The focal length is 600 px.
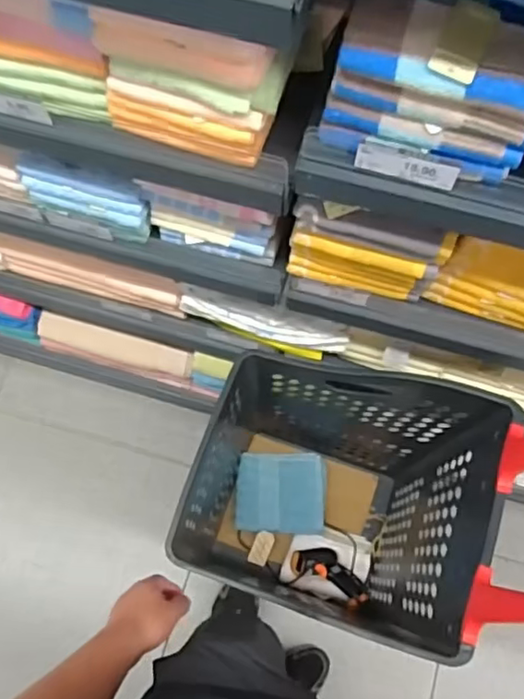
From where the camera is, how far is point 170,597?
66.9 centimetres

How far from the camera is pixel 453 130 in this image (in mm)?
589

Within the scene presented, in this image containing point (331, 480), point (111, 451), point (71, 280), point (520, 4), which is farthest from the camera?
point (111, 451)

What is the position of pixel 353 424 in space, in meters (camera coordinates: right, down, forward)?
(0.197, 0.162, 1.281)

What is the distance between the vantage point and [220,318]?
1146 mm

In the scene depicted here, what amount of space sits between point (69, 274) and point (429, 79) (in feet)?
2.83

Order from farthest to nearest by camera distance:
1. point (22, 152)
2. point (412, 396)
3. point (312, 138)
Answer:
point (412, 396) > point (22, 152) > point (312, 138)

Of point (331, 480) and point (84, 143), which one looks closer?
point (84, 143)

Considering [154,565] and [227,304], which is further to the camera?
[154,565]

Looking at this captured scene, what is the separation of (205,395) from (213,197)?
0.70 m

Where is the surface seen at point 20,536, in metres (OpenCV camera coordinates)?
(-0.614, 0.476, 1.514)

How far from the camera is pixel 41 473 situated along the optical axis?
159.7cm

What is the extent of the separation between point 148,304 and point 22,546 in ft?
2.51

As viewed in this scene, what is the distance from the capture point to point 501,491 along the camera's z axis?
33.56 inches

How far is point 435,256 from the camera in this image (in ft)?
2.47

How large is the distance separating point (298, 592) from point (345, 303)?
743mm

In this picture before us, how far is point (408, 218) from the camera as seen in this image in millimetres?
696

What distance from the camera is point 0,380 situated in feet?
5.69

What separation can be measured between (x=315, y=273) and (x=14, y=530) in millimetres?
1112

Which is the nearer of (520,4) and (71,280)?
(520,4)

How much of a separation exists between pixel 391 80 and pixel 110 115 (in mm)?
331

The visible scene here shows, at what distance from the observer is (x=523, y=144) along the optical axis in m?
0.58

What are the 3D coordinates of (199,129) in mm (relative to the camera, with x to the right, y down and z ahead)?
(-67, -237, 684)
